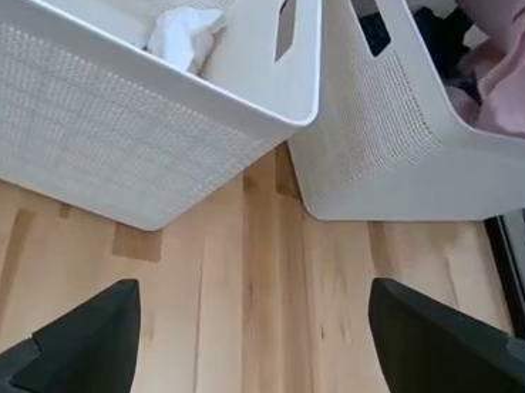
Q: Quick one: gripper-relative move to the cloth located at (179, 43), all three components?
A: 1.6 in to the left; 2.4 in up; 16.3 in forward
